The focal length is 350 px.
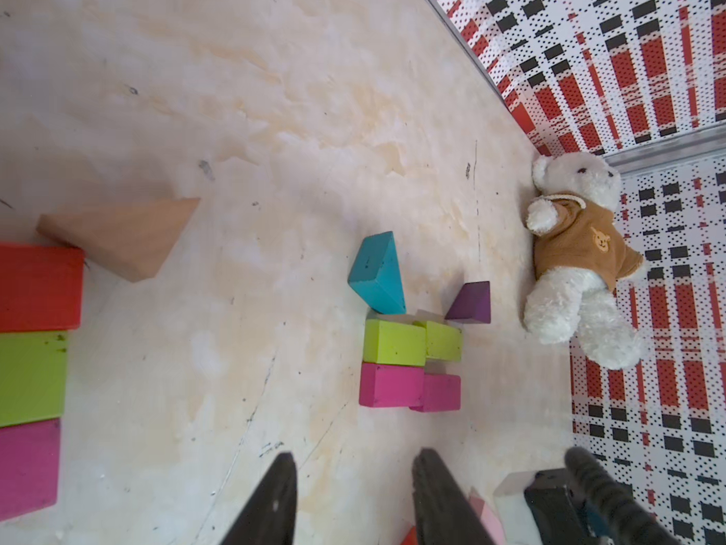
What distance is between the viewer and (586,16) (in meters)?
0.46

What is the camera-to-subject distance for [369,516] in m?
0.25

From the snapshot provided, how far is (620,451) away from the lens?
0.60 metres

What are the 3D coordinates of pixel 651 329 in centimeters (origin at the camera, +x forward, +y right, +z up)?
(61.2, 49.1, -9.0)

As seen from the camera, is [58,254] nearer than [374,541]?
Yes

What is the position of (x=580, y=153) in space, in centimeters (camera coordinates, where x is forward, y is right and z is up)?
(57.2, 34.6, 17.8)

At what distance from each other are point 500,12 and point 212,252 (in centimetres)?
49.3

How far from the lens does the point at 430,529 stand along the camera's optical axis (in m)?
0.08

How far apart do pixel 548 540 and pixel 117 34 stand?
1.064 feet

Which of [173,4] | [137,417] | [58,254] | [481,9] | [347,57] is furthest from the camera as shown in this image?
[481,9]

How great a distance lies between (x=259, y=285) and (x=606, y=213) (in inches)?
21.17

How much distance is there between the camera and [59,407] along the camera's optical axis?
0.13 meters

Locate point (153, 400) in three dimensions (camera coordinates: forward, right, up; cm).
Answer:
(16.1, -9.8, -5.6)

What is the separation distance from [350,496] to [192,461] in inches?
4.61

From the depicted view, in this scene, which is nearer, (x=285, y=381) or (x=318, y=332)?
(x=285, y=381)

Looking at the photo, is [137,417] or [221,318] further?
[221,318]

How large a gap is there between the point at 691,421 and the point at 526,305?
13.22 inches

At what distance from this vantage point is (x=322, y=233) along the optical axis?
0.807 feet

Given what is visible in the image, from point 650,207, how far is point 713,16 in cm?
29.9

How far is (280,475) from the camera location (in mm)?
83

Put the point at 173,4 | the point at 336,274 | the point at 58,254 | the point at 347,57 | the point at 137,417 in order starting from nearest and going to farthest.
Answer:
the point at 58,254
the point at 137,417
the point at 173,4
the point at 336,274
the point at 347,57

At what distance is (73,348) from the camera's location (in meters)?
0.14

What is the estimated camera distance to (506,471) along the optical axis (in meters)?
0.42
